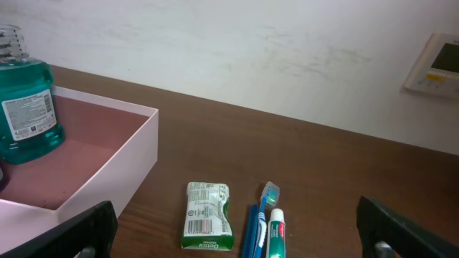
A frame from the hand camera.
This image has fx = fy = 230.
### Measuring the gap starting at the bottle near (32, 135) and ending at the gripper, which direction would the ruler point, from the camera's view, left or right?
Right.

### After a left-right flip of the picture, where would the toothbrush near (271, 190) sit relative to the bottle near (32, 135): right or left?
Left.

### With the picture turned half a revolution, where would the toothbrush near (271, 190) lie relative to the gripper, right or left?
Left.

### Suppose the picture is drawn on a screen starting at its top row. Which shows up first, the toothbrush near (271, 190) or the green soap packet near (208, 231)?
The toothbrush.

